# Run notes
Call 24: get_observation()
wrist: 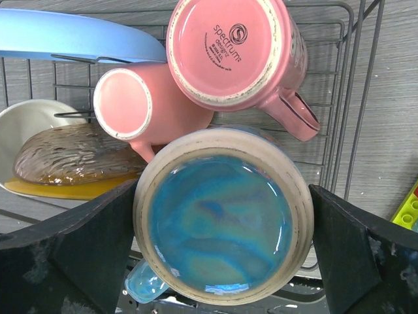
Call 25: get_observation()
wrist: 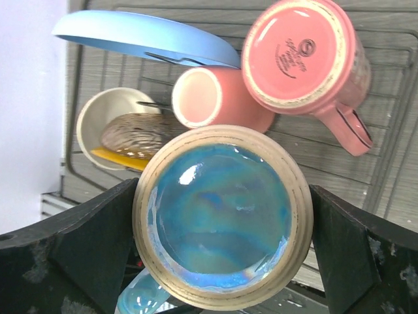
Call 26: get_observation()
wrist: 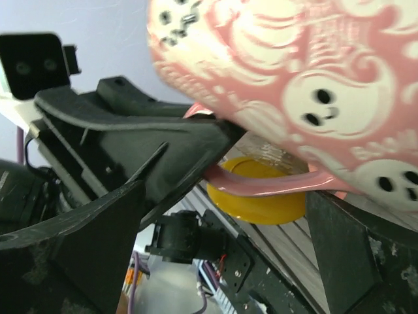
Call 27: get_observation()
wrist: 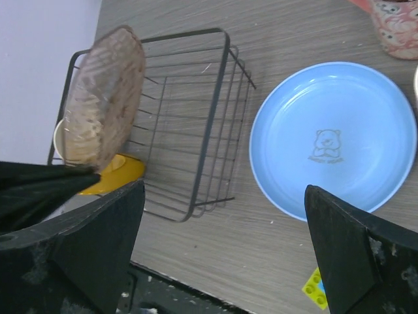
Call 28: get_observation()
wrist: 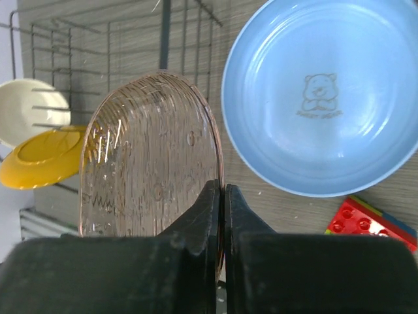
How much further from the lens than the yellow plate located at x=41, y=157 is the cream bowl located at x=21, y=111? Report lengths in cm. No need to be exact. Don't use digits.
eight centimetres
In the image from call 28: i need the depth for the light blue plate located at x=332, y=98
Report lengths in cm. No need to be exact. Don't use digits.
twenty-seven centimetres
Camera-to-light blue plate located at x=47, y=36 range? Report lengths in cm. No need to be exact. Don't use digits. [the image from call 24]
nineteen centimetres
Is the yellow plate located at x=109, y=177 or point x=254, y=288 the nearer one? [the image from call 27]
point x=254, y=288
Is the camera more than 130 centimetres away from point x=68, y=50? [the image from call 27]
no
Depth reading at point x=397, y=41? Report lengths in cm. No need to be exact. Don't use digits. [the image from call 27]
twenty-eight centimetres
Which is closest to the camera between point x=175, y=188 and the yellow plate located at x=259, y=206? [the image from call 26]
point x=175, y=188
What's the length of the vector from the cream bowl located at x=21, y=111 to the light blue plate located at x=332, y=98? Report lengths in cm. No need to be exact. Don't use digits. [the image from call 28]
forty-eight centimetres
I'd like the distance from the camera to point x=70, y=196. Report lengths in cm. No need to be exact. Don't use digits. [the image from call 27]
twenty-six centimetres
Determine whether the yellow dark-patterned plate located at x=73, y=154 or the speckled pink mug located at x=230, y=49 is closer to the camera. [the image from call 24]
the speckled pink mug
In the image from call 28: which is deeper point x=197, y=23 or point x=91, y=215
point x=197, y=23
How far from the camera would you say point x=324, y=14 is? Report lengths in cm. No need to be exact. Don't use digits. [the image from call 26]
seven centimetres
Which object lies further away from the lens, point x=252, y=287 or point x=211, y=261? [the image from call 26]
point x=211, y=261
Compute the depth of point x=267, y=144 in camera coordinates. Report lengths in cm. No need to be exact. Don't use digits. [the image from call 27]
forty centimetres
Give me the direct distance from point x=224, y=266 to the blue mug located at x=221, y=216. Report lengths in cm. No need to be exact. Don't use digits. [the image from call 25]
two centimetres
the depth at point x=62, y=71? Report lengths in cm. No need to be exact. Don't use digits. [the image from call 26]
twenty-one centimetres
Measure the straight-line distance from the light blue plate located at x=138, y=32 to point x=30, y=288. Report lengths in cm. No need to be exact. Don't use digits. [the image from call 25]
twenty-one centimetres
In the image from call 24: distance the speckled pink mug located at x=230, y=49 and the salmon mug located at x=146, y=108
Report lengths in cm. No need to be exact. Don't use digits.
eight centimetres
